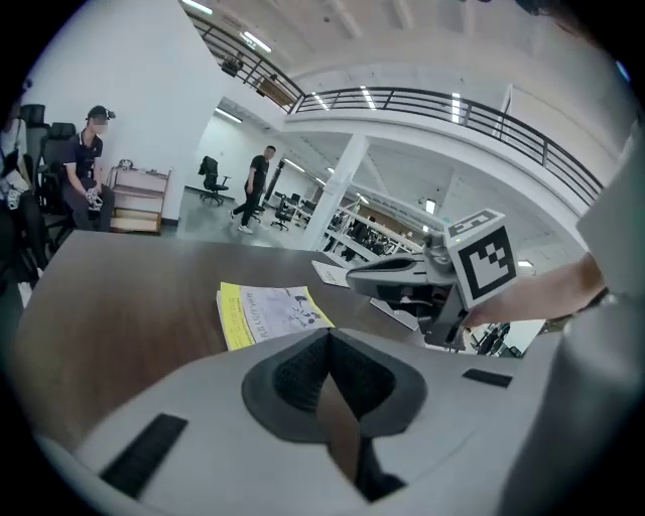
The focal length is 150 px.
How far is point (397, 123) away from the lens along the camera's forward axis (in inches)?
65.19

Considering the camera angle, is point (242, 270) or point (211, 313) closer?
point (211, 313)

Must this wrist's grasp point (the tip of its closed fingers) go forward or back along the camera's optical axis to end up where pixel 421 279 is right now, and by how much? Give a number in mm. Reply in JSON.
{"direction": "forward", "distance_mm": 41}

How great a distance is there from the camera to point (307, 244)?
2.555 meters

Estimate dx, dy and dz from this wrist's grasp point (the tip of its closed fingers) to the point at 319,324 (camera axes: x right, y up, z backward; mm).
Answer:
(-23, -137, -280)

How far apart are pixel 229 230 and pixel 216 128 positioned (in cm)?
303.3

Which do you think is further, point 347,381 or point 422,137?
point 422,137

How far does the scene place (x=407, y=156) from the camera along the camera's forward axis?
234.7cm

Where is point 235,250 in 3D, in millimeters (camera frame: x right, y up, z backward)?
(-349, 14, -537)

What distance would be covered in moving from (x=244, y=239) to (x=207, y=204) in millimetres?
1794

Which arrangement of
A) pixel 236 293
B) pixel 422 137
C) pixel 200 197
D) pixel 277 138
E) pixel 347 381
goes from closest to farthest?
pixel 347 381
pixel 236 293
pixel 422 137
pixel 200 197
pixel 277 138

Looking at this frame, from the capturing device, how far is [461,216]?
2896 mm

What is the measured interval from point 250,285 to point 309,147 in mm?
5240

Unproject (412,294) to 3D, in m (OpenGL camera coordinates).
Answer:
(0.099, -0.046, -0.156)

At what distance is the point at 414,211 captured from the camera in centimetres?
174.3

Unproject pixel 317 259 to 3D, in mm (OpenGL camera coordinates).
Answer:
(-46, -33, -905)

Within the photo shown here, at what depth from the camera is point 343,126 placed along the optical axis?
2213 mm

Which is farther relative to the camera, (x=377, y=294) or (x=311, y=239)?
(x=311, y=239)

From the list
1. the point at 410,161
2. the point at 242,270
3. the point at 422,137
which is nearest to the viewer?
the point at 242,270

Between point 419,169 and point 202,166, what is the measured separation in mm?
5054

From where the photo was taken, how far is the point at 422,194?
337.8 centimetres

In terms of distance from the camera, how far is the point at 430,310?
0.152 meters

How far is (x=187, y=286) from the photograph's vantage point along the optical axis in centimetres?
28.0

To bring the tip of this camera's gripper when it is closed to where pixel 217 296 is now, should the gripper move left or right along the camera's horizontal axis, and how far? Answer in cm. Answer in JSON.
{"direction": "left", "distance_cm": 26.2}

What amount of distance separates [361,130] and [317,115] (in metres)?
1.197

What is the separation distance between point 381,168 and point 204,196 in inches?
182.66

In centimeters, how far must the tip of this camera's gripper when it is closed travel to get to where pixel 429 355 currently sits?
6.8
